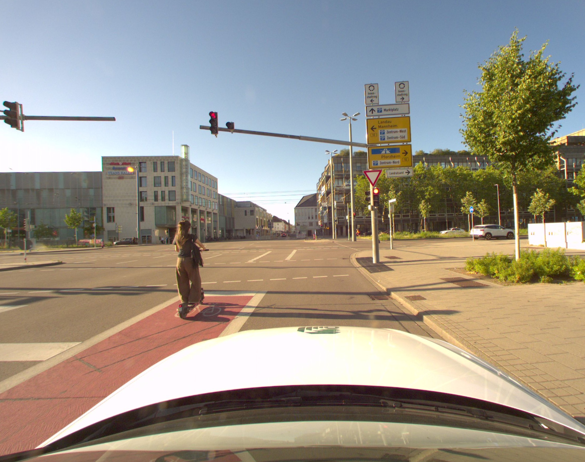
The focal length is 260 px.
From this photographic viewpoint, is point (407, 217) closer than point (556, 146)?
No

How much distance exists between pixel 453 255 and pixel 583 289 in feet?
24.4

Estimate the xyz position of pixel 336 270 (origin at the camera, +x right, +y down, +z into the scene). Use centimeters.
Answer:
(171, 146, 955)

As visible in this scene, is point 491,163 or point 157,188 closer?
point 491,163

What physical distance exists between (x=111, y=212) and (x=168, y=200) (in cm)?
1344

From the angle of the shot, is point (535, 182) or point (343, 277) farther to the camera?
point (535, 182)

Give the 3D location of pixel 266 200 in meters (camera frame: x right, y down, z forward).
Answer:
(-3.31, -3.99, 34.68)

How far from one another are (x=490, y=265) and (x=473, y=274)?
81 centimetres

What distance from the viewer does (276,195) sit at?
37.2m

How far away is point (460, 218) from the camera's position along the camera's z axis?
212 feet

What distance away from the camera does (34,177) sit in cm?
6505

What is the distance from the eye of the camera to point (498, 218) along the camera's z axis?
5927cm

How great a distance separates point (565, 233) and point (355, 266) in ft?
41.5

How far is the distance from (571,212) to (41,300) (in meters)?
98.0

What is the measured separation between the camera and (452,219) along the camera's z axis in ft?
212

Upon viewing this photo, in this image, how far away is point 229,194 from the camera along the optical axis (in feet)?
113

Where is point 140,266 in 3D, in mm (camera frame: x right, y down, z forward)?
(-6825, 1621, 12361)

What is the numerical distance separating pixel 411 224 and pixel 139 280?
235ft

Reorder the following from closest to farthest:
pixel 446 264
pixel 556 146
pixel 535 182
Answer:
pixel 556 146 → pixel 446 264 → pixel 535 182

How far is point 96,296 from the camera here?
22.0ft

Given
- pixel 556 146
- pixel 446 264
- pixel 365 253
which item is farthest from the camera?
pixel 365 253

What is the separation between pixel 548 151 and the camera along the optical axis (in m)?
6.22

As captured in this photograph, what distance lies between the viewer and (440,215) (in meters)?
65.7
